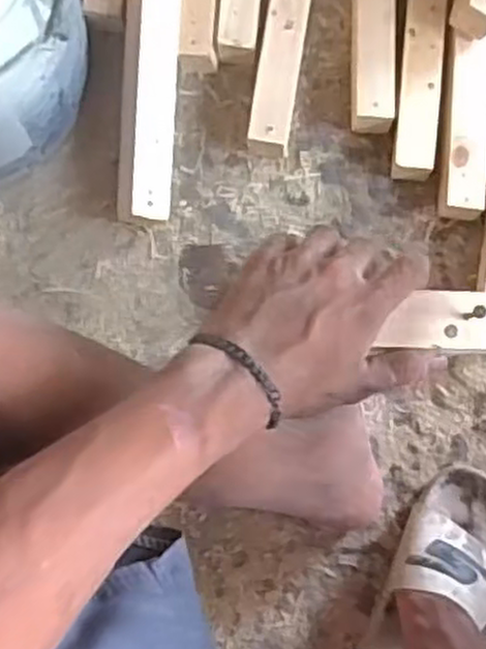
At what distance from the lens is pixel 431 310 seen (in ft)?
1.499

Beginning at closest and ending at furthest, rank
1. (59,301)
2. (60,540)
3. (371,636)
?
(60,540) → (371,636) → (59,301)

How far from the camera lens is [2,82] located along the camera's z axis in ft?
2.036

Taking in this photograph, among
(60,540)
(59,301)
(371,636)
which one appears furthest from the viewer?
(59,301)

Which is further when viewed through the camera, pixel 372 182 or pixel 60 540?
pixel 372 182

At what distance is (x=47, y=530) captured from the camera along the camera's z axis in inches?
13.19

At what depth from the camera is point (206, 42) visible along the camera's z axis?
2.439ft

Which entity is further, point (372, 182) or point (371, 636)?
point (372, 182)

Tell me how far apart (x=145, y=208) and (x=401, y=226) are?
0.237 m

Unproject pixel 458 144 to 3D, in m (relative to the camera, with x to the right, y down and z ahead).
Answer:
(0.196, -0.161, 0.717)

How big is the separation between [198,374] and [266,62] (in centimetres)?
43.4

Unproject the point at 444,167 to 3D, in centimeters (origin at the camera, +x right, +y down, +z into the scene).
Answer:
(18.4, -14.2, 72.2)

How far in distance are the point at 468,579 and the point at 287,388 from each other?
1.056ft

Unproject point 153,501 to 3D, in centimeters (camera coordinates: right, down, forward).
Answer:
(-4.1, 8.3, 36.7)

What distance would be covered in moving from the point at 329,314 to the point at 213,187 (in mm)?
360

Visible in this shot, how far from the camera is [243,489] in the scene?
56.2 cm

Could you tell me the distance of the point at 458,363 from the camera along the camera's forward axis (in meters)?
0.720

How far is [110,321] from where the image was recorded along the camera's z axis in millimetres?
745

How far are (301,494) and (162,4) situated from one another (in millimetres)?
454

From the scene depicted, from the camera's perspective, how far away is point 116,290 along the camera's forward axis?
0.740 m

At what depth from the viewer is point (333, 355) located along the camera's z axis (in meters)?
0.423

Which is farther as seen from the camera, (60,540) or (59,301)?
(59,301)

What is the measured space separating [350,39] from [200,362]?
492 mm
